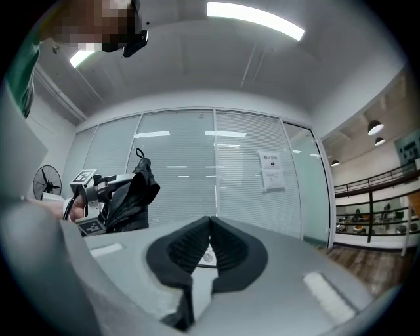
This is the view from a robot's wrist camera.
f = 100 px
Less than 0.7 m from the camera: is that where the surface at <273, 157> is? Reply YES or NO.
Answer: NO
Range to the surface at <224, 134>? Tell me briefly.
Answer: 1.23 m or so.
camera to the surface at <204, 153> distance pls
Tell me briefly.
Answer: Estimated at 1.14 m.
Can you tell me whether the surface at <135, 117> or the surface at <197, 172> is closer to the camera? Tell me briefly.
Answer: The surface at <197, 172> is closest.
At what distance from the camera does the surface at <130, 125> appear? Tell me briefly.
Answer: I'd estimate 1.21 m.
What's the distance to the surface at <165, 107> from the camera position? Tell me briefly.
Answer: Looks like 1.32 m.
